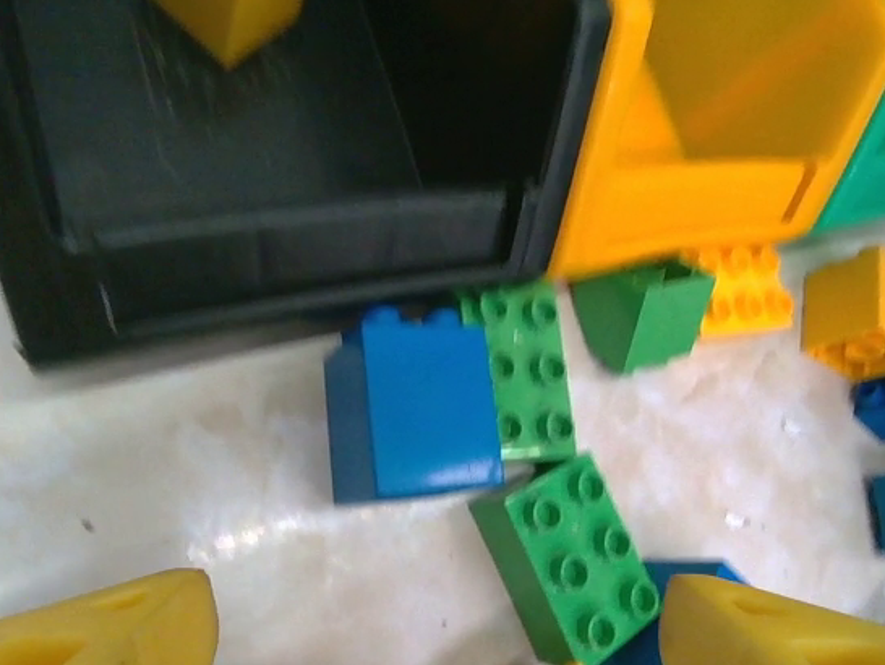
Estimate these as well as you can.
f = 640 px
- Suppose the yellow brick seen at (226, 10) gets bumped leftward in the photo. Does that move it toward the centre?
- no
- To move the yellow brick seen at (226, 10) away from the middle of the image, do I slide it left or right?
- left
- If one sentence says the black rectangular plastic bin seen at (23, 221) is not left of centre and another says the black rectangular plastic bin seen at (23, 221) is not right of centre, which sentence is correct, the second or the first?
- the second
